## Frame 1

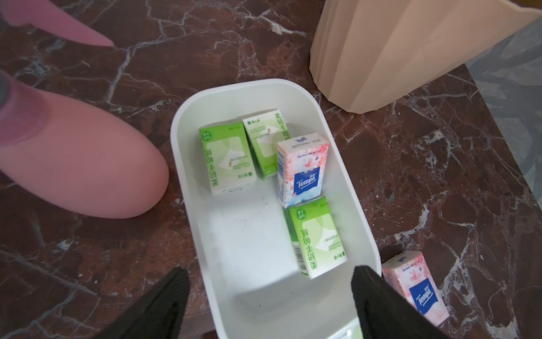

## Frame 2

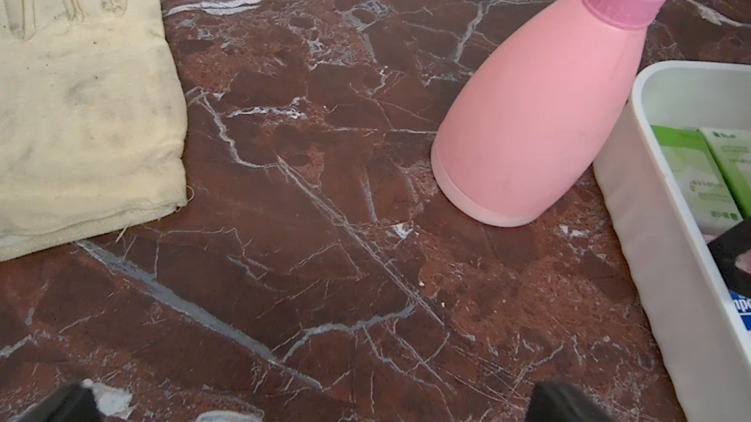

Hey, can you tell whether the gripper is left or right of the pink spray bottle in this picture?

left

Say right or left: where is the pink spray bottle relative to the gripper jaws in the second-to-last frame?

left

